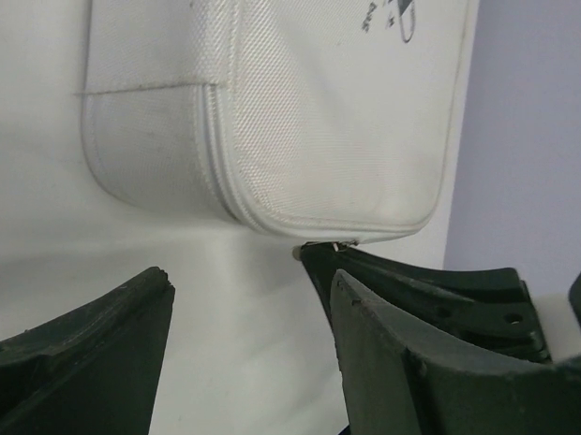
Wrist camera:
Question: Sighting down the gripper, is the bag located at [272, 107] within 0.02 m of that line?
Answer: no

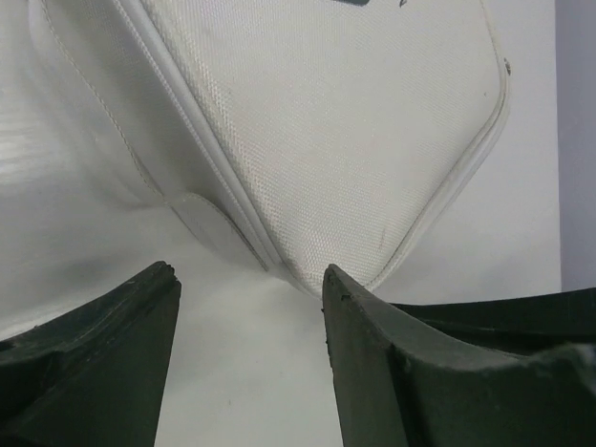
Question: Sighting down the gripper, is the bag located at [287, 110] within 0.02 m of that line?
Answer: no

